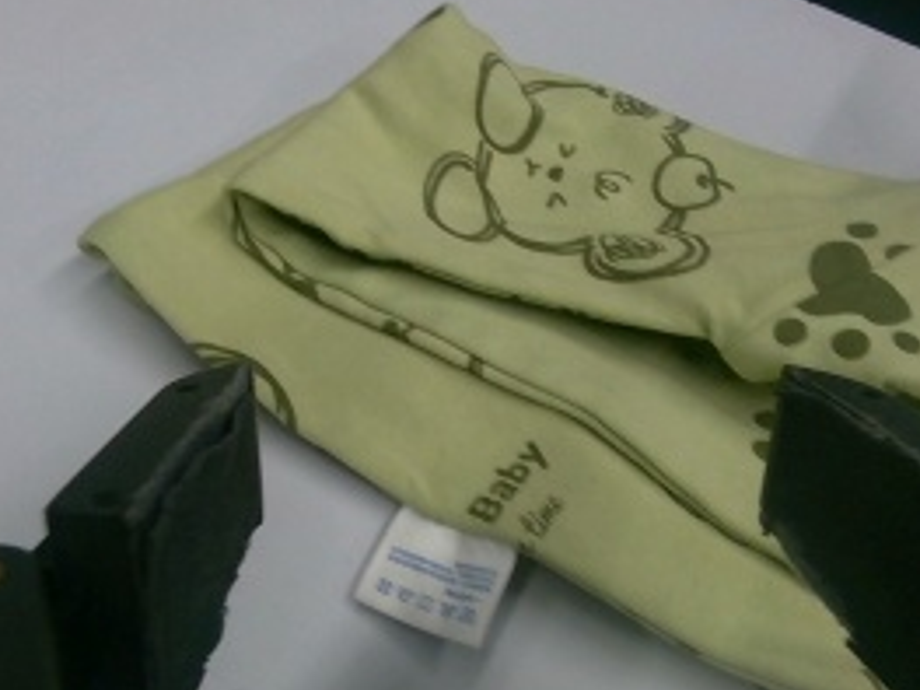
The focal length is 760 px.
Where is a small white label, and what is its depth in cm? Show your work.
Position in the image: (435, 579)
Opposite edges: (374, 551), (498, 600)
Apparent size = √((498 - 374)² + (600 - 551)²) = 133 px
Actual size ≈ 2.5 cm
Depth = focal length × actual size / apparent size = 760 × 2.5 / 133 = 14.3 cm
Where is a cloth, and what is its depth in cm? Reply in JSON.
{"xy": [515, 278], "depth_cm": 18.0}
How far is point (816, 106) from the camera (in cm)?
29.7
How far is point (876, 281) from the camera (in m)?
0.173
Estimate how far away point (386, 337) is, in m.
0.171
